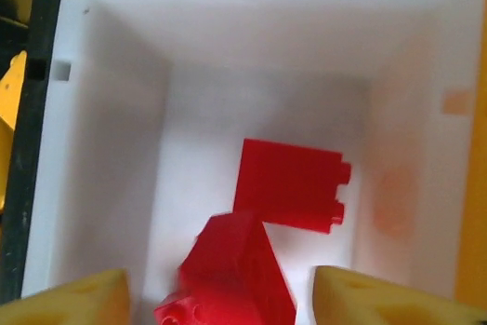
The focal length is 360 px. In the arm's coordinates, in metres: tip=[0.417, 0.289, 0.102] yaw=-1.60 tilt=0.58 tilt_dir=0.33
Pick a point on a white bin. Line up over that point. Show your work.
White bin: at (112, 109)
Spot straight below the gripper: (225, 278)
Offset right in the image ~ -0.044 m
Offset up in the image ~ 0.053 m
Image right, in the arm's axes = (cos(yaw), sin(yaw)) = (cos(-1.60), sin(-1.60)) = (-0.029, -1.000)
Image up, in the arm's axes = (-sin(yaw), cos(yaw)) = (1.000, -0.029)
Move = offset right * image right + offset up * image up = -0.044 * (-0.029, -1.000) + 0.053 * (1.000, -0.029) = (0.054, 0.042) m
Goal = tip + move = (0.417, 0.289) + (0.054, 0.042) = (0.471, 0.331) m
Distance to move = sqrt(0.054**2 + 0.042**2) = 0.068 m
Lined up before moving (within 0.02 m)? 0.068 >= 0.02, so no
